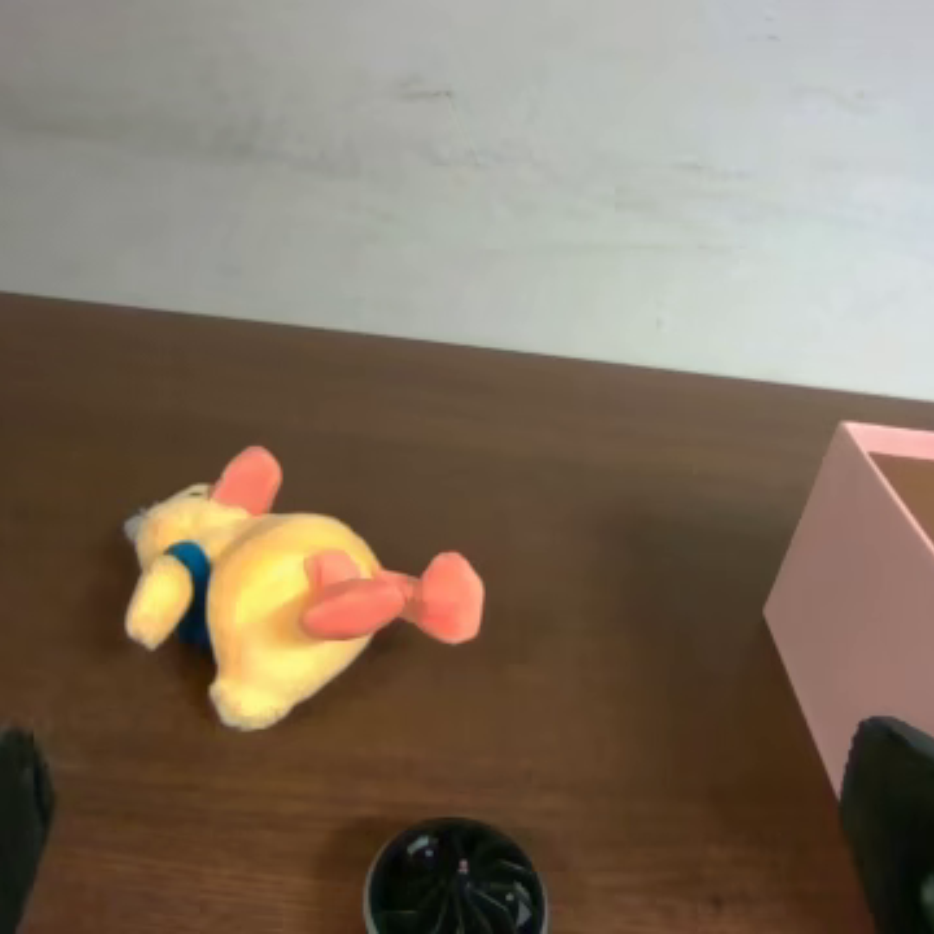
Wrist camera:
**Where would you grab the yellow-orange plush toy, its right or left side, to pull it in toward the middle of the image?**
Right.

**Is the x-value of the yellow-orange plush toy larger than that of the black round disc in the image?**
No.

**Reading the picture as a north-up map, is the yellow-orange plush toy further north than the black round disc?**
Yes.

